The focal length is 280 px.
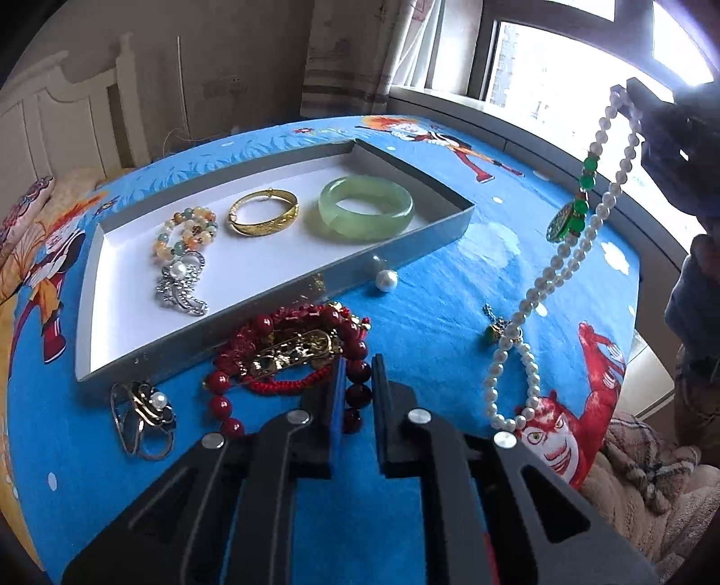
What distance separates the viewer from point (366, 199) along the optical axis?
0.796ft

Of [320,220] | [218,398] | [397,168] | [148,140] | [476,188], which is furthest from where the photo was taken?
[148,140]

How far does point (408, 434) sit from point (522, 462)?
34 mm

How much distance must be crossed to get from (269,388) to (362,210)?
166 millimetres

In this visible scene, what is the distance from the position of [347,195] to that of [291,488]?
229mm

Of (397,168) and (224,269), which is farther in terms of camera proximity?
(397,168)

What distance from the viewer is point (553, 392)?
0.133 metres

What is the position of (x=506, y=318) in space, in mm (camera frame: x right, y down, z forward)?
(99, 15, 169)

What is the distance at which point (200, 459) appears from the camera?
0.178 ft

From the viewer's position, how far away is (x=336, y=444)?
70 millimetres

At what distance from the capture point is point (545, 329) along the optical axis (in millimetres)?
166

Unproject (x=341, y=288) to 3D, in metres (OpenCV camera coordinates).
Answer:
(-0.010, -0.004, 0.163)

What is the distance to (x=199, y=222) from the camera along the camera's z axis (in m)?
0.198

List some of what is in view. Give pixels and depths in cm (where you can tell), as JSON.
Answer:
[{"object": "white pearl necklace", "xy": [567, 251]}, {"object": "gold bangle", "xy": [263, 218]}, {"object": "small green charm", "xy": [493, 324], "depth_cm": 16.2}, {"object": "bead bracelet", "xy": [186, 234]}, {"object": "silver brooch", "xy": [182, 288], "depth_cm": 14.9}, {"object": "green jade bangle", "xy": [366, 207]}]

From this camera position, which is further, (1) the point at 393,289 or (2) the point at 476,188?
(2) the point at 476,188

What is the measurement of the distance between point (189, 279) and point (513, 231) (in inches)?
11.19

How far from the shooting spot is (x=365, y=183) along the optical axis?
23.5cm

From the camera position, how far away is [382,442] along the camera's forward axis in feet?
0.228
